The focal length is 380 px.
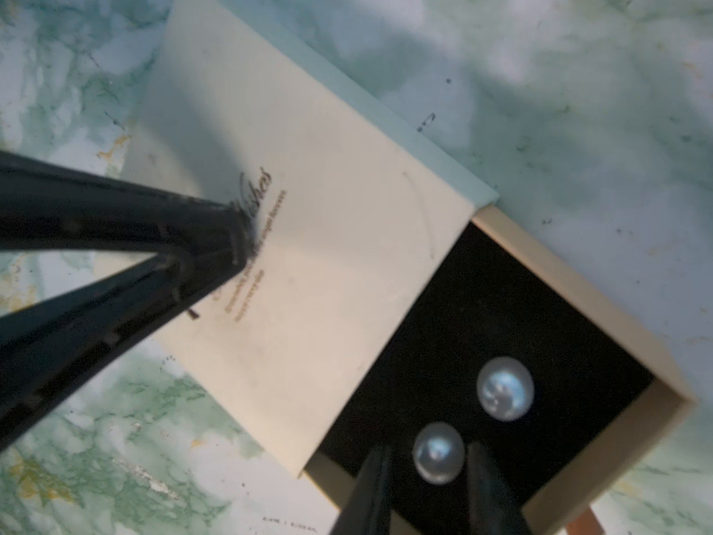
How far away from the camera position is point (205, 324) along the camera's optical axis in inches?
4.86

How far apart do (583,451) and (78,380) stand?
0.12 metres

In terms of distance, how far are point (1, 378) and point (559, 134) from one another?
0.458ft

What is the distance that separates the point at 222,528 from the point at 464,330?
0.17 metres

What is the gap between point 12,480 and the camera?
28.4 cm

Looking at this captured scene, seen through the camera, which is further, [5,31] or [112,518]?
[112,518]

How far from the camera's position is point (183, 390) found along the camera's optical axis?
19.3 centimetres

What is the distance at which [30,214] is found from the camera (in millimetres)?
78

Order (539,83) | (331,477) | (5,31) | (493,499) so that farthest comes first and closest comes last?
(5,31)
(331,477)
(539,83)
(493,499)

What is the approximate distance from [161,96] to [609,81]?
0.399 feet

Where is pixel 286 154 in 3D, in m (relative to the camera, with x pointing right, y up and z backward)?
(-0.016, 0.027, -0.098)

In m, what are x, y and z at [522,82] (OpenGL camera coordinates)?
(0.047, 0.049, -0.100)

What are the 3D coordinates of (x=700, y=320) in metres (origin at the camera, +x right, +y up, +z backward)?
(0.093, -0.014, -0.090)

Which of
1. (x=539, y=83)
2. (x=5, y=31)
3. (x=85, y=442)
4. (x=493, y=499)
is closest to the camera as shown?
(x=493, y=499)

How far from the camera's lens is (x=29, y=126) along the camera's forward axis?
20.2 centimetres

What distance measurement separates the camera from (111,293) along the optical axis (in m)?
0.10

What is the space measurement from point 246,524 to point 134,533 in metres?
0.08

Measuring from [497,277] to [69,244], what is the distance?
8.7cm

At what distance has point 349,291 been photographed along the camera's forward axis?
0.321 feet

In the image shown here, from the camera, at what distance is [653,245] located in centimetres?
9.2

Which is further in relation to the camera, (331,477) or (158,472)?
(158,472)

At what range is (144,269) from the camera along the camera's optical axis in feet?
0.34

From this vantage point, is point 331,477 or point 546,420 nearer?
point 546,420
